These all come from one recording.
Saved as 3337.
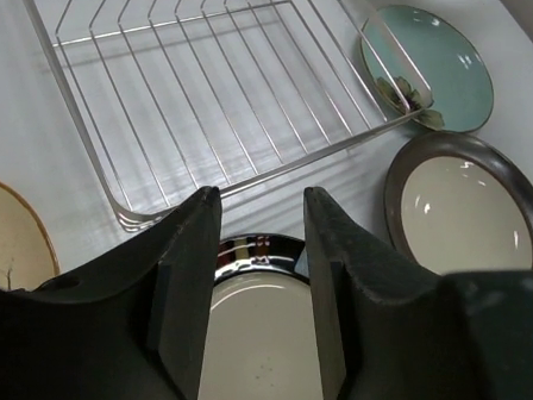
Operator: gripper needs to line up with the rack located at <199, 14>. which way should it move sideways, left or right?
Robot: left
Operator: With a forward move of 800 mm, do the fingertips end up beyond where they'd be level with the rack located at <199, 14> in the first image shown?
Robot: yes
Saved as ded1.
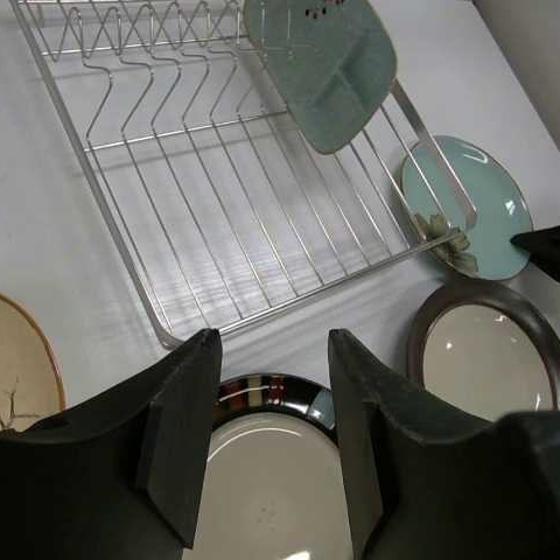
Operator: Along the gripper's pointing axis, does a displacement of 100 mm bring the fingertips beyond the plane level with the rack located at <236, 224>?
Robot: no
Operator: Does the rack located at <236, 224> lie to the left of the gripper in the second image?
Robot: yes
